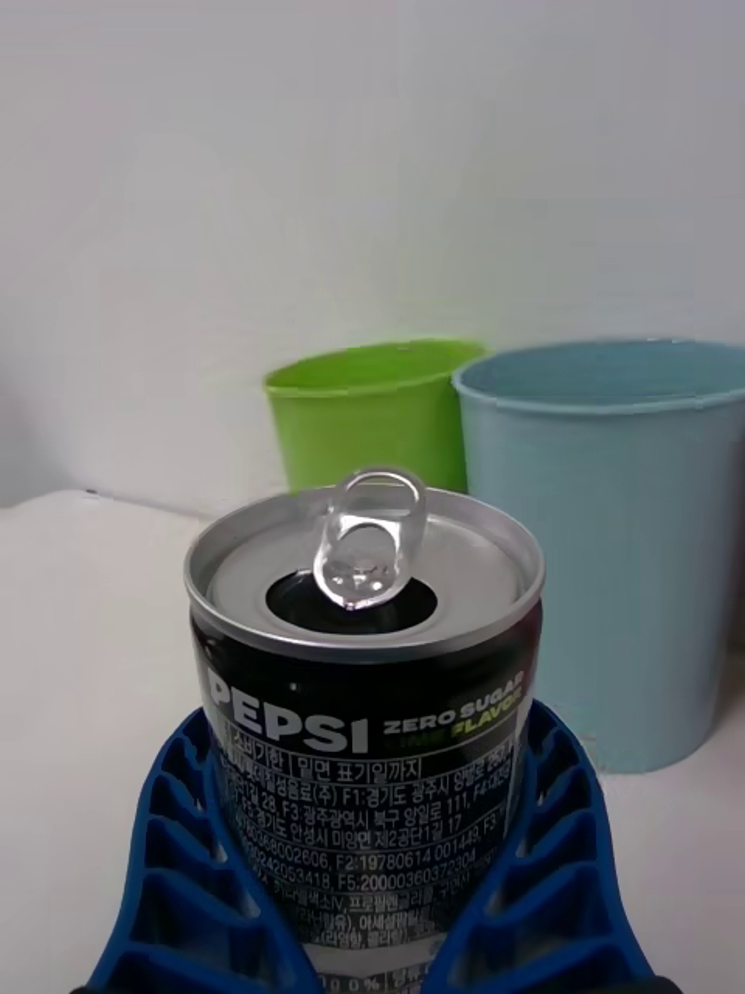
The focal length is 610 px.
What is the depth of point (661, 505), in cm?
27.7
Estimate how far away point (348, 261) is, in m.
0.508
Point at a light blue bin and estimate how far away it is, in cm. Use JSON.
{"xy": [623, 528], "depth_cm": 28.5}
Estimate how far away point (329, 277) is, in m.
0.524
